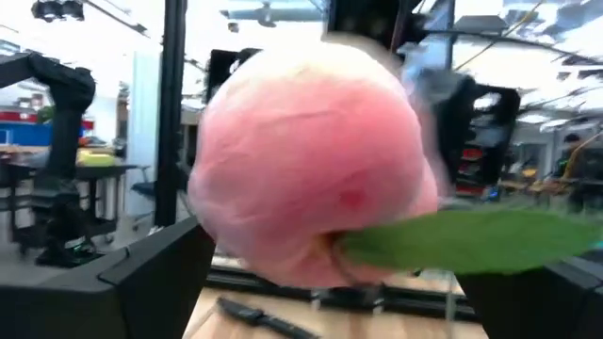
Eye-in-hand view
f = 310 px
To grab the green leaf @ column 471, row 239 from the side while staying clear of the peach @ column 311, row 161, approach from its left or right side, camera's view?
(1) right (2) left
Answer: (1)
If the green leaf @ column 471, row 239 were spun around to face directly away from the peach @ column 311, row 161, which side of the picture would it be facing, left or right?
(1) right (2) left
Answer: (1)
